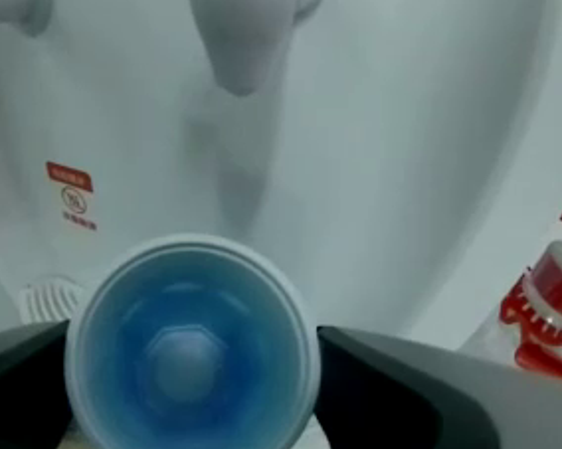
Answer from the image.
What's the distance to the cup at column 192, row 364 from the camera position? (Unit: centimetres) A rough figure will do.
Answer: approximately 10 cm
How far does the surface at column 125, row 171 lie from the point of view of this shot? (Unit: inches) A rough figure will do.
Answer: approximately 5 in
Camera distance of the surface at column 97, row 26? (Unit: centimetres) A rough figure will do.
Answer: approximately 8 cm
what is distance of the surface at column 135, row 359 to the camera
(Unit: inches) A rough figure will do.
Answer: approximately 4 in
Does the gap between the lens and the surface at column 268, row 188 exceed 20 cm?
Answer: no
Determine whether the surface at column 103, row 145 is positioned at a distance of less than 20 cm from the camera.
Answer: yes
